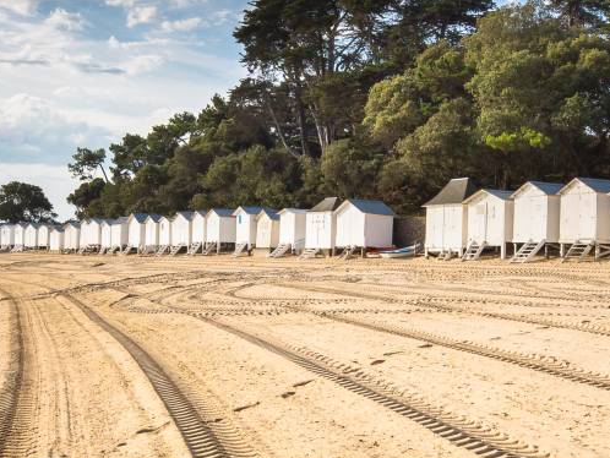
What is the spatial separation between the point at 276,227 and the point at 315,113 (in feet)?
39.2

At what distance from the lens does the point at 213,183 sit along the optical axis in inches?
2305

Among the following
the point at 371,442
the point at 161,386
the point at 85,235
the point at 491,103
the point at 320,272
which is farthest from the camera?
the point at 85,235

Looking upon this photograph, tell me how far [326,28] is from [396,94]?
14516 millimetres

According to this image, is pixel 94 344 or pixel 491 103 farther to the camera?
pixel 491 103

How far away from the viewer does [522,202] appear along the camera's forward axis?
31.8 meters

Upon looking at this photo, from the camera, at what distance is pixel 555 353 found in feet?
32.1

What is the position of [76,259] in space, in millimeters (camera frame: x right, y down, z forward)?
(-18045, 2361, 54350)

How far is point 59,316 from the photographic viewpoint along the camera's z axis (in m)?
17.8

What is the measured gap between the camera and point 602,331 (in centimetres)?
1137

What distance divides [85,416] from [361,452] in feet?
10.8

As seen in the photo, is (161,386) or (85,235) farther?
(85,235)

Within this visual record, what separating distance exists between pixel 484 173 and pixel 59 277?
24379mm

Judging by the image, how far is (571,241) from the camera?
97.6ft

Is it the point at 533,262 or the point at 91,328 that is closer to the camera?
the point at 91,328

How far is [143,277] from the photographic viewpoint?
28.7m

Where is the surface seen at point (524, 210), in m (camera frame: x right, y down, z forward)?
(9.86, -0.87, 31.58)

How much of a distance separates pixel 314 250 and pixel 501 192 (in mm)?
12735

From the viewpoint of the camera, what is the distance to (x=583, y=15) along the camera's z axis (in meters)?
57.4

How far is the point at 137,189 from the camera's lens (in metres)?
69.7

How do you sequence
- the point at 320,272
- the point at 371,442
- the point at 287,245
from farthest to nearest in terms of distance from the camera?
the point at 287,245 > the point at 320,272 > the point at 371,442

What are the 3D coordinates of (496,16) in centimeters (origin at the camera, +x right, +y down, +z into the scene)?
(1035, -1151, 3769)

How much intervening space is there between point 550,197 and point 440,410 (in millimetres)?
25439
